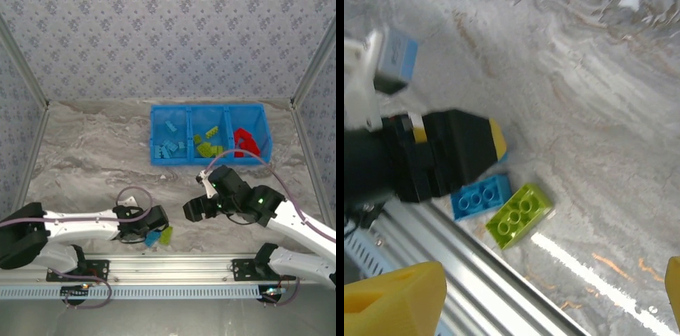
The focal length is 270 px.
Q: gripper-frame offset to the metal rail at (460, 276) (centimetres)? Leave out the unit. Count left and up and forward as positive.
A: 10.4, -17.1, 15.7
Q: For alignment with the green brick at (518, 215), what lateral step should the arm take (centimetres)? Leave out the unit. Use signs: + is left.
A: 3.4
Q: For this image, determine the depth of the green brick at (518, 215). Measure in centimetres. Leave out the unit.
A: 27.0
